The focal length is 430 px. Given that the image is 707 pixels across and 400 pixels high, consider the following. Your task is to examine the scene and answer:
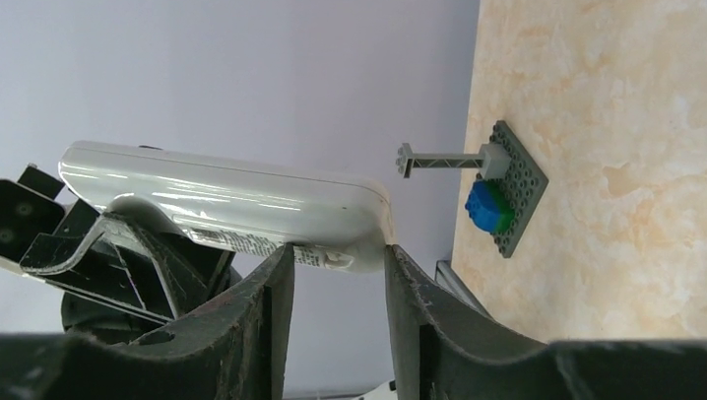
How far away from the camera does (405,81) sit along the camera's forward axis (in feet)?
2.246

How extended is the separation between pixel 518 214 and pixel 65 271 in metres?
0.457

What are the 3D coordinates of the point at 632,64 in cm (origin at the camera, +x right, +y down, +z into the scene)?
(23.3, -11.3, 35.1)

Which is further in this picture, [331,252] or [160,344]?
[331,252]

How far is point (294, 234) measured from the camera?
14.1 cm

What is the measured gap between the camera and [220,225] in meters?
0.151

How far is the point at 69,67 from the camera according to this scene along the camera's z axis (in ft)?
1.989

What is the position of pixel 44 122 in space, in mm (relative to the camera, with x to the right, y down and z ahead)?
(-462, -116, 625)

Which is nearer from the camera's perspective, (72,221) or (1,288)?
(72,221)

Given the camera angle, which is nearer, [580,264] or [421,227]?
[580,264]

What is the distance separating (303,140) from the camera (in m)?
0.691

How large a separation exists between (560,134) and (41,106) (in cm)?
70.4

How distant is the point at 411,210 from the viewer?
29.76 inches

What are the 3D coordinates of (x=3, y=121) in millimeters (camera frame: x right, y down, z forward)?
(-518, -116, 617)

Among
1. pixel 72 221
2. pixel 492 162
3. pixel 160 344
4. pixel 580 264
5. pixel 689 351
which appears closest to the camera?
pixel 689 351

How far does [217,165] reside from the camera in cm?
14.4

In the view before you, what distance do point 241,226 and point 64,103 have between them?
63.3 centimetres

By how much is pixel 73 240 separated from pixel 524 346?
22.5 centimetres

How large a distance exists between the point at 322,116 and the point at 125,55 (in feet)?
0.993

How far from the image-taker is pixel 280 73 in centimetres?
65.3

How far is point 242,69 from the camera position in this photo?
25.32 inches

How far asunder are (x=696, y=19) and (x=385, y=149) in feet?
1.515

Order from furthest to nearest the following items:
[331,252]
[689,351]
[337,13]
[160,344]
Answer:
[337,13] > [331,252] > [160,344] > [689,351]
